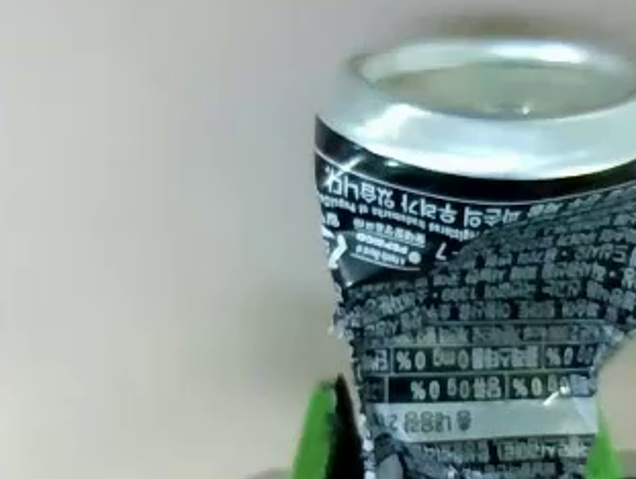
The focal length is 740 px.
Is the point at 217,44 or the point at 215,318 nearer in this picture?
the point at 217,44

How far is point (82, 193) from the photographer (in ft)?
0.722

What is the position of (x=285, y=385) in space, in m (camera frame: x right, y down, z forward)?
(-0.010, 0.043, 0.221)

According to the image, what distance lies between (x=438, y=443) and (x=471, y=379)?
0.012 metres

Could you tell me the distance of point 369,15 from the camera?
187 mm

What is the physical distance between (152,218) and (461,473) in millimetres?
132

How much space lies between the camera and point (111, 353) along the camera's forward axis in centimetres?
23.3

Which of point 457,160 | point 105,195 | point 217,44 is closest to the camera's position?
point 457,160

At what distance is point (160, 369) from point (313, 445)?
11.5cm

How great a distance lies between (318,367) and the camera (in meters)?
0.217

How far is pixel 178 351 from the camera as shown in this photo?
22.7cm

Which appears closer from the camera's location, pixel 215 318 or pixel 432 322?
pixel 432 322

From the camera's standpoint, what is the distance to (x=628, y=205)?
4.23 inches

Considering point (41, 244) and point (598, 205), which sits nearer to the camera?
point (598, 205)

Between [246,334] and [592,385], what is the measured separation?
0.126 metres

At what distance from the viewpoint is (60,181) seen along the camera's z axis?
0.221 meters

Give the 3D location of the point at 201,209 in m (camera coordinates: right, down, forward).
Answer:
(-0.033, -0.008, 0.212)

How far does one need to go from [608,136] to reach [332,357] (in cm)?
12.7

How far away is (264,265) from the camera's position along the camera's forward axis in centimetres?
21.2

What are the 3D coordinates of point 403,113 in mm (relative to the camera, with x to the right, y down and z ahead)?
(12, -19, 109)

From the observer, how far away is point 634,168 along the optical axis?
4.15 inches

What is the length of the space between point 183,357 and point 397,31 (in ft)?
0.380

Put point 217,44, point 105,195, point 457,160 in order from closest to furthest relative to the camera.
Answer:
point 457,160 → point 217,44 → point 105,195
